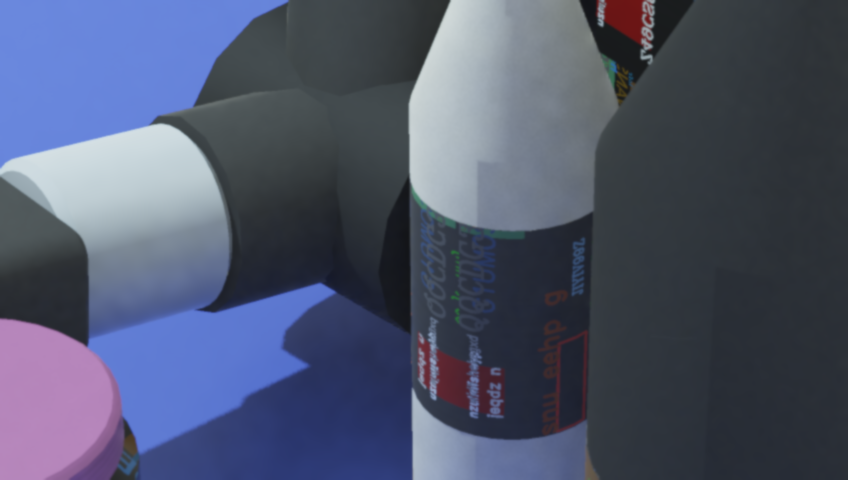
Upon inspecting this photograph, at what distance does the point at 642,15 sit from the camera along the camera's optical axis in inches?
36.59

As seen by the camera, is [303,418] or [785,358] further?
[303,418]

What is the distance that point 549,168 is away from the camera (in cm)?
86.2

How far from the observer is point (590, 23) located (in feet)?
3.52

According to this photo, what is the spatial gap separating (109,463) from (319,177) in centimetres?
18.6

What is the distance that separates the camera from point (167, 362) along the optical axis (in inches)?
39.94

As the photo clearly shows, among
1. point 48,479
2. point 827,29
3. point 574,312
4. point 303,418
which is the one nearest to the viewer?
point 827,29

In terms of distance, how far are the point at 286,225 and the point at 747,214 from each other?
0.30 m

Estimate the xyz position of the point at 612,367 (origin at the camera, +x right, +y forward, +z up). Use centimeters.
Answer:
(4.2, 69.3, -2.9)

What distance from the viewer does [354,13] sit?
945mm

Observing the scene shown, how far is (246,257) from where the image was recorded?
36.38 inches

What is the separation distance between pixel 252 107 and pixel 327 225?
0.141 feet

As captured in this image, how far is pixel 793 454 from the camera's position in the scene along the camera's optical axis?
67.5 cm

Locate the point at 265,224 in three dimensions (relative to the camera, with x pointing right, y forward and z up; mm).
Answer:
(-48, 925, 5)

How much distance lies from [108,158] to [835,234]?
1.050 feet

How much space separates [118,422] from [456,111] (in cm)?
14.6

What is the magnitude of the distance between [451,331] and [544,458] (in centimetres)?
5.2

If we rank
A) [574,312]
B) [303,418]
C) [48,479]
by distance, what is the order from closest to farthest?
[48,479] < [574,312] < [303,418]

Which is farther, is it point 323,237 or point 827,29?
point 323,237

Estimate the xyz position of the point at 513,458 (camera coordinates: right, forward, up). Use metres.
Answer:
(0.027, 0.919, -0.065)

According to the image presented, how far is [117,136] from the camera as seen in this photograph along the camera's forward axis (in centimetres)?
92.7

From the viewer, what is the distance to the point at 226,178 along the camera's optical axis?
0.92 meters
